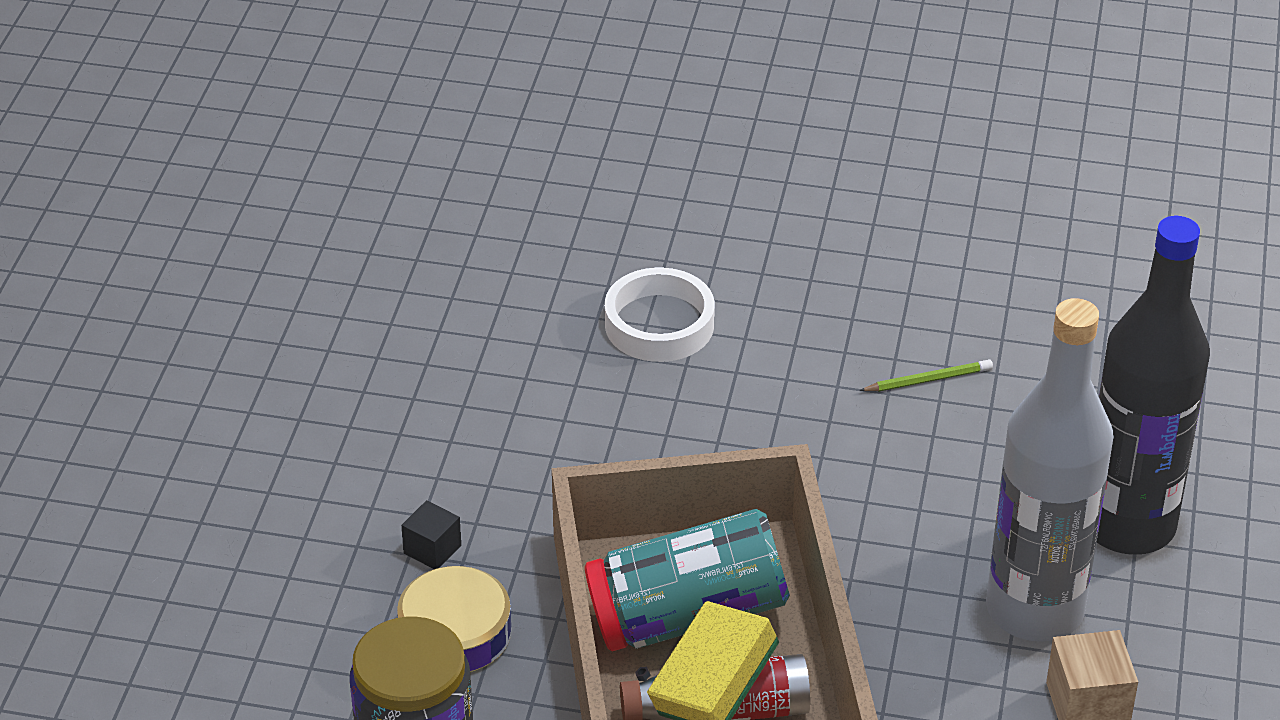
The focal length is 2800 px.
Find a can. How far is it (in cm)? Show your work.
Position in the image: (463, 609)
Edges: (419, 577), (507, 643)
Apparent size = sqrt((507 - 419)**2 + (643 - 577)**2) = 110 px
Real size ~ 8.7 cm
Depth = focal length * real size / apparent size = 2800 * 8.7 / 110 = 221.5 cm
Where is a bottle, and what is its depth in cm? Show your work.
Position in the image: (1052, 490)
Edges: (1003, 461), (1106, 477)
Apparent size = sqrt((1106 - 1003)**2 + (477 - 461)**2) = 104 px
Real size ~ 7.4 cm
Depth = focal length * real size / apparent size = 2800 * 7.4 / 104 = 199.2 cm
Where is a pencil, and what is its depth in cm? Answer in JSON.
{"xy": [930, 376], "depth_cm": 232.9}
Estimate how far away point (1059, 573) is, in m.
2.073
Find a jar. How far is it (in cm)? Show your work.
Position in the image: (410, 673)
Edges: (351, 668), (469, 668)
Apparent size = 469 - 351 = 118 px
Real size ~ 8.1 cm
Depth = focal length * real size / apparent size = 2800 * 8.1 / 118 = 192.2 cm
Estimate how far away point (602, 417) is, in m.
2.303
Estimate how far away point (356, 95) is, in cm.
262.0
